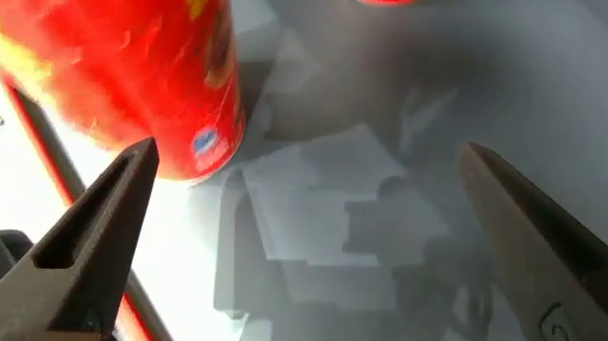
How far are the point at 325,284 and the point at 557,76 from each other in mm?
178

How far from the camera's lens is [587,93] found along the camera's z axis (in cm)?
22.7

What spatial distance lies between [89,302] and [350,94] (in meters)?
0.167

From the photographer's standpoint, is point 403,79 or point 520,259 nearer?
point 520,259

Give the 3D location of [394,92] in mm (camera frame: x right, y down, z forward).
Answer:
(49, -43, 216)

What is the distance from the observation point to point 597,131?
22.1cm

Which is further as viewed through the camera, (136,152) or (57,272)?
(136,152)

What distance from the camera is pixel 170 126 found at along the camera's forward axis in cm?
12.9

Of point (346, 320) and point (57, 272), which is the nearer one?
point (57, 272)

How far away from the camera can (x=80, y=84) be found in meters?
0.095

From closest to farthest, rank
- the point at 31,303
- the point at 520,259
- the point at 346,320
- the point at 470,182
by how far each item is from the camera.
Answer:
the point at 31,303, the point at 520,259, the point at 470,182, the point at 346,320

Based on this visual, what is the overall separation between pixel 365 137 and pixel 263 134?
53mm

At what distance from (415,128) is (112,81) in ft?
0.515

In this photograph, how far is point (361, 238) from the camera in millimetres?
191

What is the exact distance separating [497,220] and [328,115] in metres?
0.119

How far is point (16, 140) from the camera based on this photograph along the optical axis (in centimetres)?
19.6

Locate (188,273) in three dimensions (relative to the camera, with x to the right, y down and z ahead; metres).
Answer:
(-0.053, 0.048, 0.178)

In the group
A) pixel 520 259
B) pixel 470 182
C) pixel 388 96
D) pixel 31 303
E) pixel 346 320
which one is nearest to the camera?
pixel 31 303

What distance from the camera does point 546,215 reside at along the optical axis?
91 millimetres

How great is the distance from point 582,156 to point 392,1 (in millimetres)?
134

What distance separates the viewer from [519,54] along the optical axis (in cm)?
23.0

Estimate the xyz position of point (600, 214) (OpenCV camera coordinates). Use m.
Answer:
(0.152, 0.023, 0.208)

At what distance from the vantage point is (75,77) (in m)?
0.093
